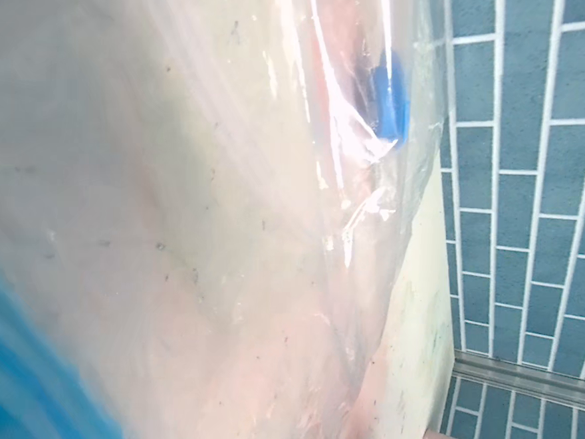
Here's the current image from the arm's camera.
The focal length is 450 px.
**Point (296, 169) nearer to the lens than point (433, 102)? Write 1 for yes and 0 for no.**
1

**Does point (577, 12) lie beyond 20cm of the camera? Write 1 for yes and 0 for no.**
1

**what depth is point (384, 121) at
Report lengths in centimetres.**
31.9cm

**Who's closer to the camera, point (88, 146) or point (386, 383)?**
Point (88, 146)

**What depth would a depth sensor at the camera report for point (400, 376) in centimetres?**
45.5cm

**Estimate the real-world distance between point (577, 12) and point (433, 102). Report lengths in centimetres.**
11.4cm

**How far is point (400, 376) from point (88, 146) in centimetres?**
41.4cm

